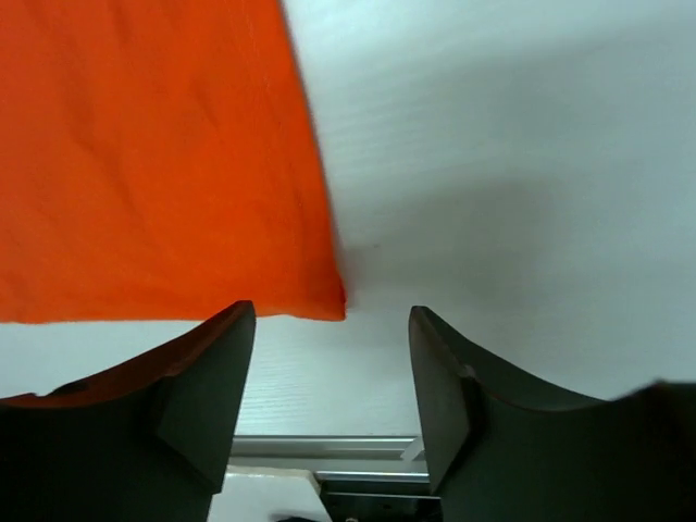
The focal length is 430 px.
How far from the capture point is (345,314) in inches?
8.55

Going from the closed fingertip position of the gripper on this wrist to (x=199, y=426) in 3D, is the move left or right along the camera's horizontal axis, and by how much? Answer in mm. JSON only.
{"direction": "left", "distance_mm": 27}

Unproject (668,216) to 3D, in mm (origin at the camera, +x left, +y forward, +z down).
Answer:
(-120, 158, -19)

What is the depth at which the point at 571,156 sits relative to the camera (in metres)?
0.153

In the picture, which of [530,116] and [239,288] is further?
[239,288]

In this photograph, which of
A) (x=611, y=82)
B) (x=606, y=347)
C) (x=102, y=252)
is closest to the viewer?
(x=611, y=82)

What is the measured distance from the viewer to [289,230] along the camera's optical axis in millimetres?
195

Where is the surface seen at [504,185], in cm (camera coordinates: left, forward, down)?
(-6.0, 16.4, -3.2)

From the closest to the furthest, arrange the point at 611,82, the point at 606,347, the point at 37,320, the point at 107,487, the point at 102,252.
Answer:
the point at 107,487, the point at 611,82, the point at 606,347, the point at 102,252, the point at 37,320

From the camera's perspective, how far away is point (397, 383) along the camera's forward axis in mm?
239

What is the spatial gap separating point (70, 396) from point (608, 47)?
0.168 meters

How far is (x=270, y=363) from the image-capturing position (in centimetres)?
25.1

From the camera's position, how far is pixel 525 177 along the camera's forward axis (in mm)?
161

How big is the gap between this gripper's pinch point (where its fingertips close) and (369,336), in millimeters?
78

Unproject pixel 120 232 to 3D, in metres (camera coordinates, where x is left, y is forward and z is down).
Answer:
(0.117, 0.216, -0.018)

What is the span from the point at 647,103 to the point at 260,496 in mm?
350

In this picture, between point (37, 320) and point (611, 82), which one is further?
point (37, 320)

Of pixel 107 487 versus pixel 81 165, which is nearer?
pixel 107 487

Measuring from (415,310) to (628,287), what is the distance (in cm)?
10.5

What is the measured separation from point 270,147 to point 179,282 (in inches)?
3.84

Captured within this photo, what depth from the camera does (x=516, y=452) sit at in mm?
57

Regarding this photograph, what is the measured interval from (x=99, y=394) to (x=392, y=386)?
0.190m

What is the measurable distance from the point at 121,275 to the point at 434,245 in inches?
6.71

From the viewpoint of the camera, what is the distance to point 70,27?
0.162 meters

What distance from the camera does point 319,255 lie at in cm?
19.9

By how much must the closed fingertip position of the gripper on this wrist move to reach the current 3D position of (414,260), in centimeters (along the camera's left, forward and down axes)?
(-3.6, 4.2, -2.0)

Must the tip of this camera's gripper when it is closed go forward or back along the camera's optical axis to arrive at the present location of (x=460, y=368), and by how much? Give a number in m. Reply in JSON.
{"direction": "back", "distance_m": 0.061}
